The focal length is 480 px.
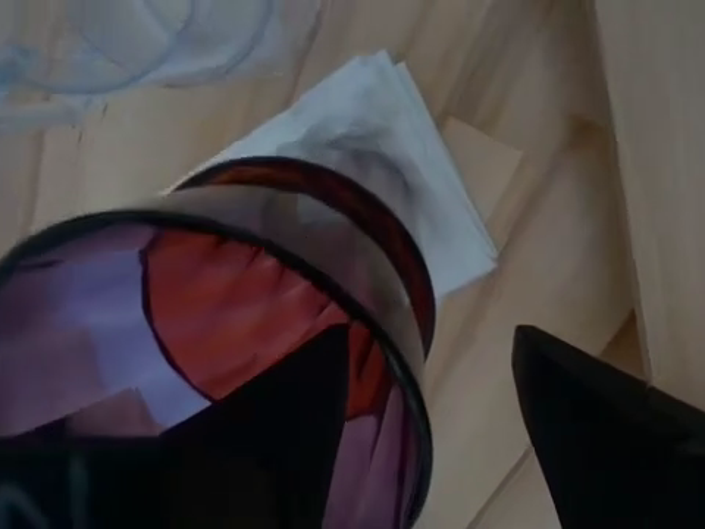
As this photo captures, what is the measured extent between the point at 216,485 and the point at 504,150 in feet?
0.71

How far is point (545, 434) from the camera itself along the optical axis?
86 millimetres

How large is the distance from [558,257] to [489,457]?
14.3cm

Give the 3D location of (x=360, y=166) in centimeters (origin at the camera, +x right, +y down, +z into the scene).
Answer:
(0.4, -4.8, 23.6)

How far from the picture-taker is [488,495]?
1.020 ft

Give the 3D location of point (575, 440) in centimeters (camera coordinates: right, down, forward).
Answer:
(3.7, 2.9, 7.5)

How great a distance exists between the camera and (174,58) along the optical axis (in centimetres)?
23.6

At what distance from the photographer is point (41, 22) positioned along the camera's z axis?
0.24 m

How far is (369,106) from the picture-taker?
0.22 meters

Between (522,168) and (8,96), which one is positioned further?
(8,96)

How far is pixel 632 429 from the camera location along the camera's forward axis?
0.196 ft

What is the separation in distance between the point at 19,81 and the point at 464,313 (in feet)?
0.85

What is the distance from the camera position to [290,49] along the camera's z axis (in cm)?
22.6

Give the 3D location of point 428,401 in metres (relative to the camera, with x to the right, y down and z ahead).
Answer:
(0.048, 0.086, 0.293)

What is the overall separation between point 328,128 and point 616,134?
127 mm

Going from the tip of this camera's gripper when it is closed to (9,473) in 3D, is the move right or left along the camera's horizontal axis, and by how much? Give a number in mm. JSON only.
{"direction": "left", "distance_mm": 45}

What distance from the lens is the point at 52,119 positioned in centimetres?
25.8

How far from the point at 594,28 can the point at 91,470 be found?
20.2 cm

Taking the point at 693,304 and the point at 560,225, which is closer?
the point at 693,304

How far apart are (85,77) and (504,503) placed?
0.35 metres

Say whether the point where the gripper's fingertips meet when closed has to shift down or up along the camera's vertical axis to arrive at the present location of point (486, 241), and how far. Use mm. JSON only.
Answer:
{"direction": "up", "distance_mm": 32}

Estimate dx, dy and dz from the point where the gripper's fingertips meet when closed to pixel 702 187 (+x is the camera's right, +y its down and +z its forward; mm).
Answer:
(122, -52, 72)

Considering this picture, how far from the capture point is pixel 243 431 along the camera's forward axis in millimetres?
62

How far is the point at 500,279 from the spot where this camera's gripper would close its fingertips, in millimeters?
156

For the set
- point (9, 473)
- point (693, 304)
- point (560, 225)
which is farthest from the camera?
point (560, 225)

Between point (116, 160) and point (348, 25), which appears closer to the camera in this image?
point (348, 25)

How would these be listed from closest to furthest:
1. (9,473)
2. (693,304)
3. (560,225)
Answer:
(9,473) < (693,304) < (560,225)
